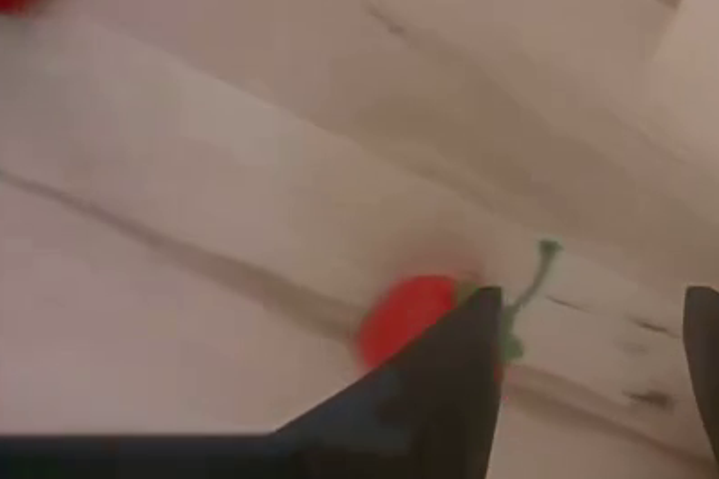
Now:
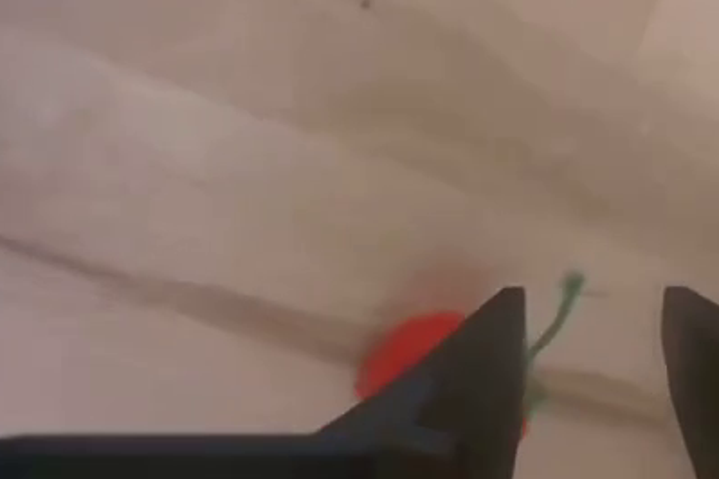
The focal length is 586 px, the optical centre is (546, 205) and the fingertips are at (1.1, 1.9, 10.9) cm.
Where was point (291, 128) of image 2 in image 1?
[321, 131]
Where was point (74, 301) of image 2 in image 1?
[122, 260]
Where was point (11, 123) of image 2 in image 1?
[94, 106]
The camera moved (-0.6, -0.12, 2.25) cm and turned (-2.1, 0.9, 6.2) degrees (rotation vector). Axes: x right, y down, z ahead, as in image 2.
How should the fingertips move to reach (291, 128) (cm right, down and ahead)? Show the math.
Same point in image 1: (321, 131)
Lens distortion: small, but the point shifts too little to triangulate reliably
Estimated depth ~ 14.6 cm
Right of the camera = (x - centre x) * depth / focal length = (291 - 546) * 14.6 / 586 = -6.4 cm
Down from the camera = (y - centre y) * depth / focal length = (128 - 205) * 14.6 / 586 = -1.9 cm
Offset = (right, down, depth) - fingertips = (-6.4, -1.9, 14.6) - (1.1, 1.9, 10.9) = (-7.5, -3.8, 3.7) cm
Between the fingers? no
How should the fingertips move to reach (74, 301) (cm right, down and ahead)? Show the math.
Same point in image 1: (122, 260)
Lens distortion: small
Without the rotation = (122, 260) rotated by (2.1, -0.9, -6.2) degrees = (117, 285)
Disparity in x = 117 - 74 = 43 px
Pixels from centre = 117 - 546 = -429 px
Depth = (focal length * move right - pixels from centre * move ahead) / disparity = (586 * (-0.6) - (-429) * 2.25) / 43 = (-351.6 - (-965.25)) / 43 = 613.65 / 43 = 14.3 cm
Right of the camera ~ -11.7 cm
Down from the camera ~ 2.4 cm
Offset = (right, down, depth) - fingertips = (-11.7, 2.4, 14.3) - (1.1, 1.9, 10.9) = (-12.8, 0.5, 3.4) cm
Between the fingers? no
